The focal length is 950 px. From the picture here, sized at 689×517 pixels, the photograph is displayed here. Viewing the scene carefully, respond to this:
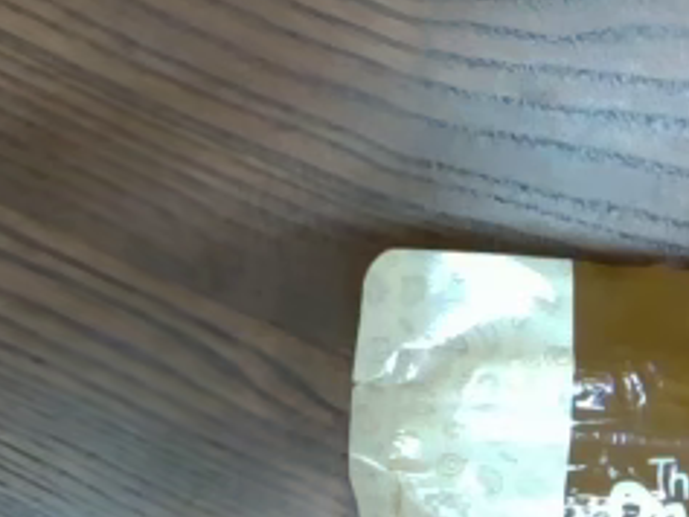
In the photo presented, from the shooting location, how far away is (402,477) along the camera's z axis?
0.663ft

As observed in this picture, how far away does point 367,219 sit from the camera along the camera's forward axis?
9.20 inches

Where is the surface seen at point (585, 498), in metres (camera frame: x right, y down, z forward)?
(0.048, 0.048, 0.199)

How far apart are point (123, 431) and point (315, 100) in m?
0.098

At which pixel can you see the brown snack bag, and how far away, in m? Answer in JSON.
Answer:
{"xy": [678, 471], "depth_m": 0.201}

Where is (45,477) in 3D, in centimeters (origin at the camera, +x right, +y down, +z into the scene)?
(-7.9, 5.7, 24.3)

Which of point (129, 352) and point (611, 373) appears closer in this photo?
point (611, 373)

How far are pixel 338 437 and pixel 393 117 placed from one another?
81mm

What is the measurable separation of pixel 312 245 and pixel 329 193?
0.045 ft

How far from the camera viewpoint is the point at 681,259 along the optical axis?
237 mm

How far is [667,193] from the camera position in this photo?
23.5cm

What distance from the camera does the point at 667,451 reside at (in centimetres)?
20.1

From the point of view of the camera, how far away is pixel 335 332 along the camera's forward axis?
23.8 centimetres

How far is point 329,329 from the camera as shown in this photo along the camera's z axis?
0.238 meters

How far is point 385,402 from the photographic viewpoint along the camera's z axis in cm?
20.3

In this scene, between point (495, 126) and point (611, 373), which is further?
point (495, 126)

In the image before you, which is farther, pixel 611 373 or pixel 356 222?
pixel 356 222

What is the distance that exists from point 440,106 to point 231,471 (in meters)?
0.106
